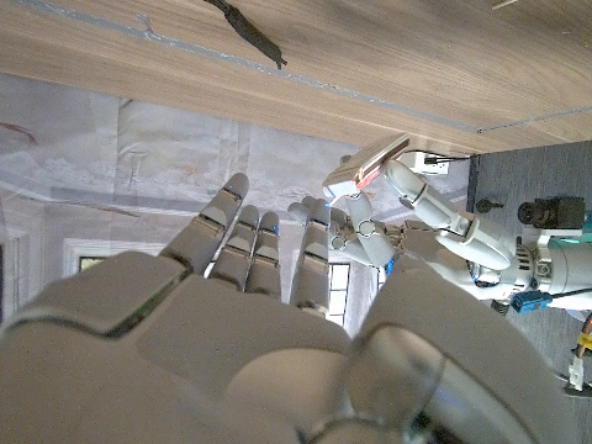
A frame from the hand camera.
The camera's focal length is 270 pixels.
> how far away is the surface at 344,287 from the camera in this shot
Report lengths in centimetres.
Estimated at 77 cm.
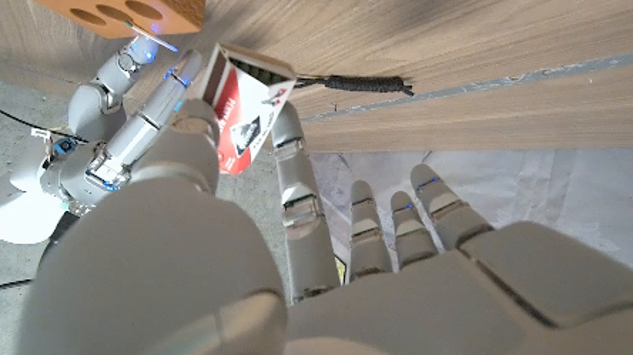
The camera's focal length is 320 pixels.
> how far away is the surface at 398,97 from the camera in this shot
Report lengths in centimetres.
Estimated at 38 cm.
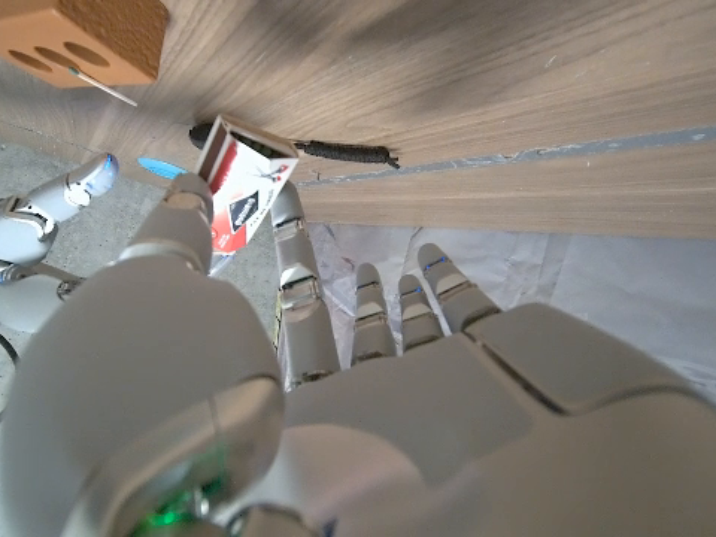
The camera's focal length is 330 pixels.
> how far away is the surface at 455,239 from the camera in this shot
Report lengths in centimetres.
Estimated at 61 cm.
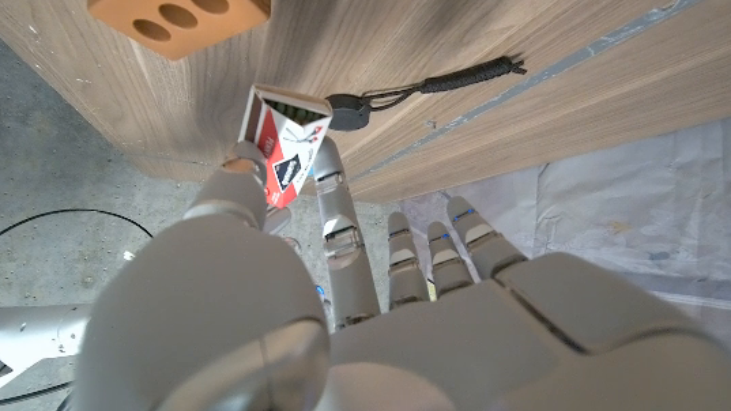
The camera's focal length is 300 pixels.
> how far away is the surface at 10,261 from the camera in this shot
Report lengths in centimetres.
Estimated at 68 cm.
